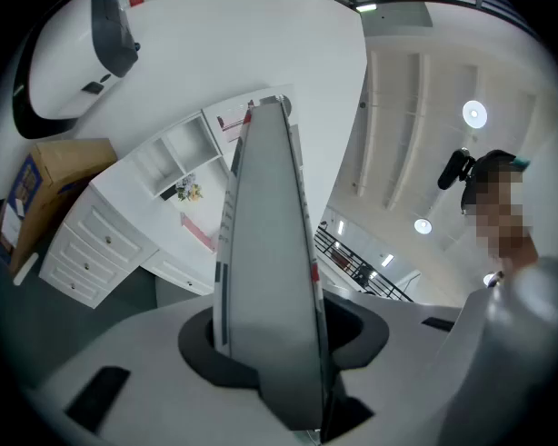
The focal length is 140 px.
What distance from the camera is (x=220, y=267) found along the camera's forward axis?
0.07 m

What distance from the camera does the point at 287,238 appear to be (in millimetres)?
75

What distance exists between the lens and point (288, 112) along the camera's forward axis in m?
0.26

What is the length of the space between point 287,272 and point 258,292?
18 mm

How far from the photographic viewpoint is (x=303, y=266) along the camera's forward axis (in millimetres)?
69

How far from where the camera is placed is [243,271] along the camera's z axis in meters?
0.07

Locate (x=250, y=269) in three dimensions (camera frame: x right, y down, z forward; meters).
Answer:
(-0.015, 0.024, 0.069)

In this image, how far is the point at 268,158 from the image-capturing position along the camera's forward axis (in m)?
0.10

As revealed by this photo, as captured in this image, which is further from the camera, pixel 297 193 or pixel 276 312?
pixel 297 193

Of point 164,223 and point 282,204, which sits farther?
point 164,223

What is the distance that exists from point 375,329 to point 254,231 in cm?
7.7

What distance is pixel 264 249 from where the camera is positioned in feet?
0.24

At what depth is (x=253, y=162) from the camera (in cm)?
9.7

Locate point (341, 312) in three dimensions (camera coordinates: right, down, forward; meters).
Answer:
(0.033, 0.047, 0.062)

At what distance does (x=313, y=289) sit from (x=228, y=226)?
58 mm

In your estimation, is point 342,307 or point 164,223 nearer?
point 342,307

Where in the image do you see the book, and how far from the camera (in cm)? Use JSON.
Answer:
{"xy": [267, 259], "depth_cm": 7.1}

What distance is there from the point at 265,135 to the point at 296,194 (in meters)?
0.07
